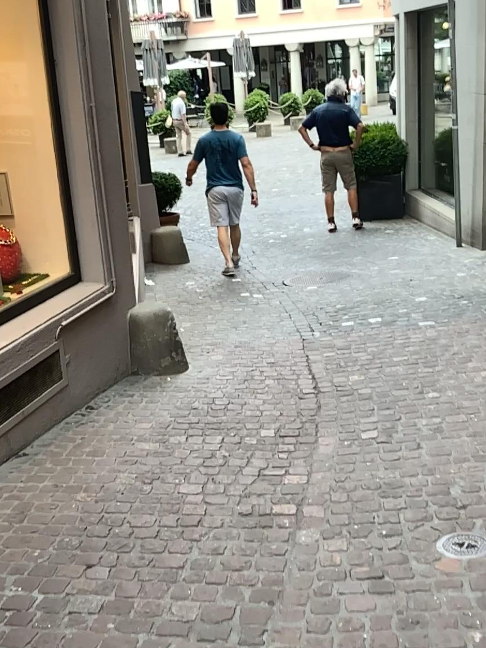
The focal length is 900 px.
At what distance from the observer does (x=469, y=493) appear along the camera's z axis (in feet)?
12.2

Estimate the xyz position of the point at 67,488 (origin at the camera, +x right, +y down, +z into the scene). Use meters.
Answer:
(-0.77, 0.73, 3.97)

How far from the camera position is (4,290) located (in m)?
4.94

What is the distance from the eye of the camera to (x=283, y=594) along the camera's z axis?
3.04m

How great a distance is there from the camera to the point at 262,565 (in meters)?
3.25

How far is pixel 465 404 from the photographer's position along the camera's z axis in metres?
4.73

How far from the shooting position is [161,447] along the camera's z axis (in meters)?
4.48

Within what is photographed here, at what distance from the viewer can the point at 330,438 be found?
4.48 m

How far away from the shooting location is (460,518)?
11.5ft

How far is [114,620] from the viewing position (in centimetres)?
290
